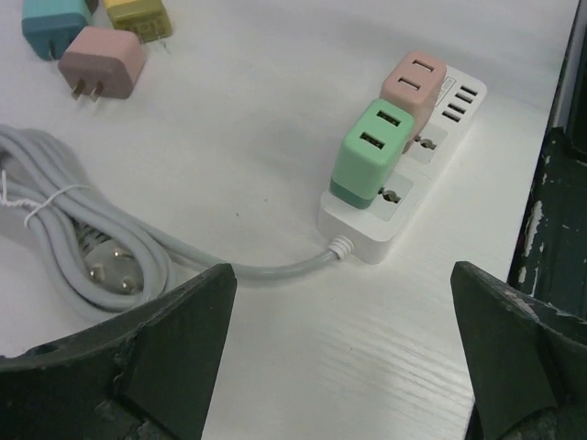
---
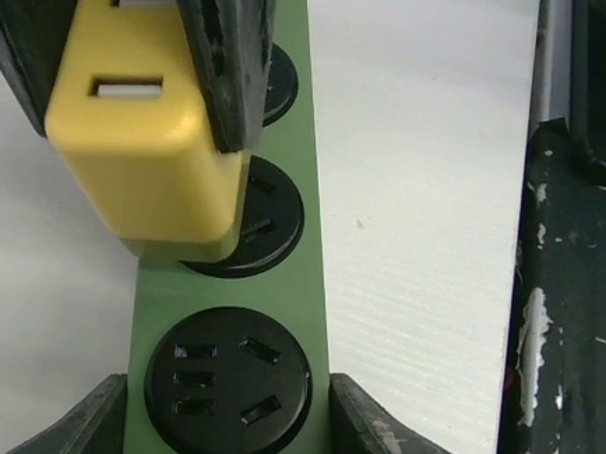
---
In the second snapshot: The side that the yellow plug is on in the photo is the left.
